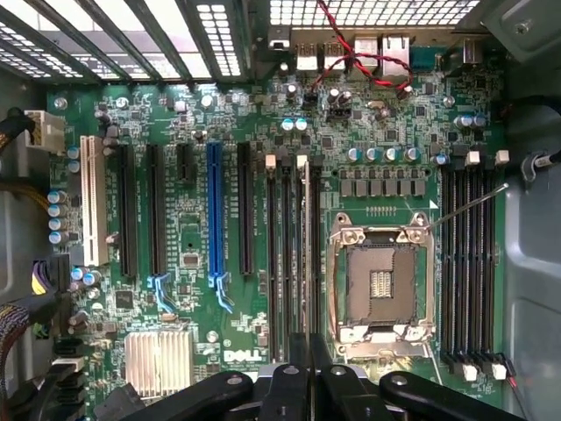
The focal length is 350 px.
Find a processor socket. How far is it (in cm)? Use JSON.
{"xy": [381, 281], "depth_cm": 24.7}
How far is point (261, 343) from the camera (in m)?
0.246
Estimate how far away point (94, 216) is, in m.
0.226
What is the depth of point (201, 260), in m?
0.244
